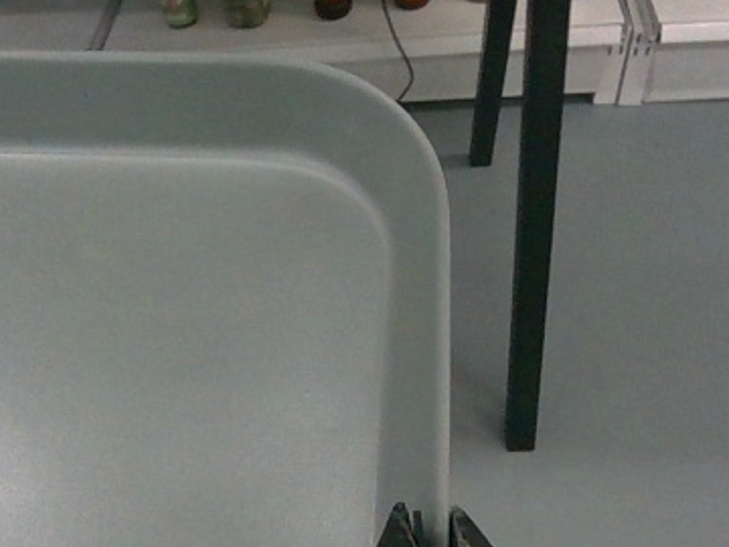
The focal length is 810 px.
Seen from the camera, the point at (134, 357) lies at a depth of 12 centimeters.
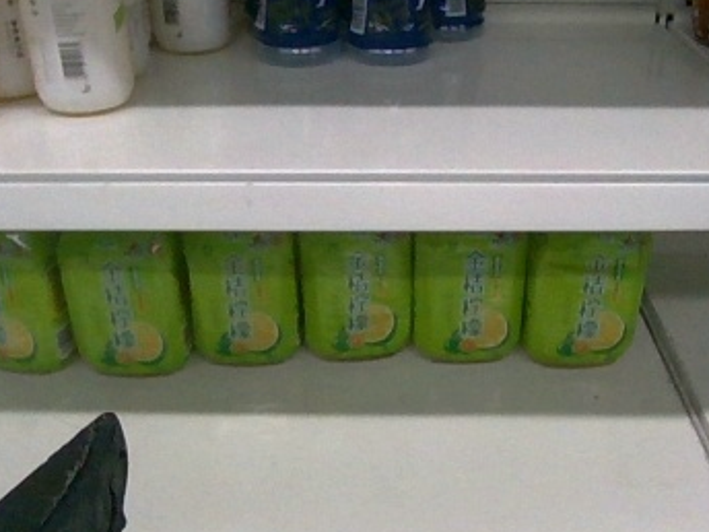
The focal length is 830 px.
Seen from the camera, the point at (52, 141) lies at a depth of 54 centimeters.
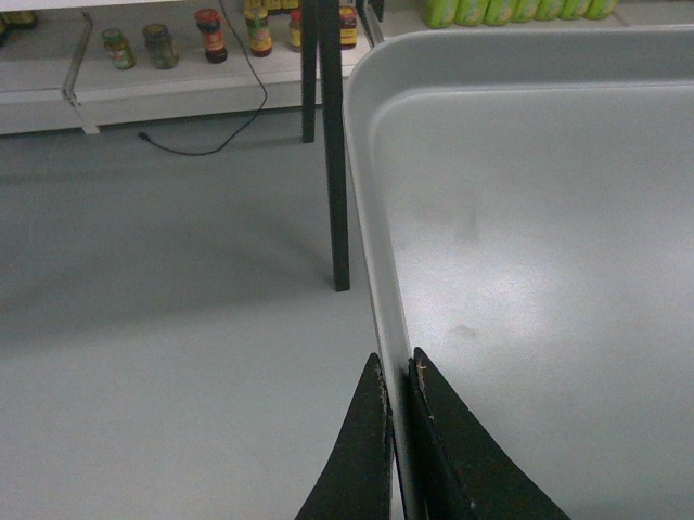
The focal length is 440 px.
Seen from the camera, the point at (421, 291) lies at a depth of 11 centimeters.
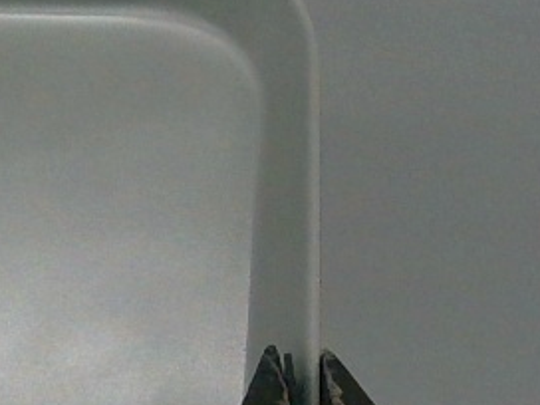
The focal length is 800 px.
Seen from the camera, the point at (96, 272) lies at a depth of 12 centimeters.
